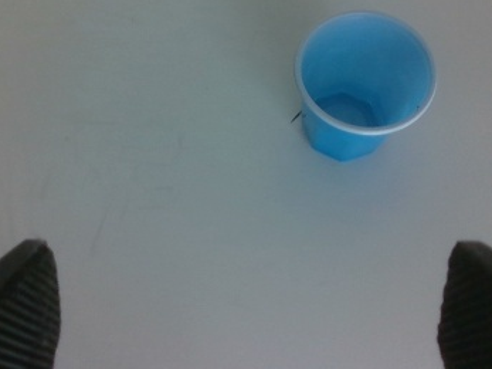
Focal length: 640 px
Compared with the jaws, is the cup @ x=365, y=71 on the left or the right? right
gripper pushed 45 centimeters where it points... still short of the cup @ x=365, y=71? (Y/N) N
